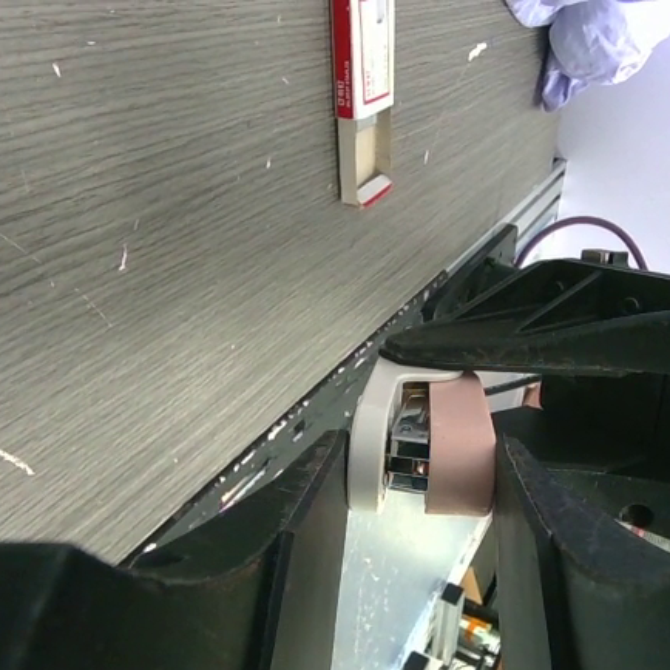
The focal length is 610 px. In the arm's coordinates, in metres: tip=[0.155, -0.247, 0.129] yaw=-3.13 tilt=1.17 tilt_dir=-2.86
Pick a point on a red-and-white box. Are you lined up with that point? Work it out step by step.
Red-and-white box: pixel (360, 22)
Where the gripper would land, going straight down: (74, 333)
Error right in the picture ≈ 0.157 m
Error up in the picture ≈ 0.071 m
Picture right, in the arm's axes = (cos(yaw), sin(yaw)) = (cos(-3.13), sin(-3.13)) = (-1.000, -0.012)
Picture up, in the arm's axes = (-sin(yaw), cos(yaw)) = (0.012, -1.000)
Move = error right × picture right + error up × picture up = 0.157 × (-1.000, -0.012) + 0.071 × (0.012, -1.000) = (-0.156, -0.073) m
New position = tip + move = (0.155, -0.247) + (-0.156, -0.073) = (-0.001, -0.320) m
Distance to move = √((-0.156)² + (-0.073)²) = 0.172 m
Lined up (within 0.02 m)? 0.172 ≥ 0.02, so no
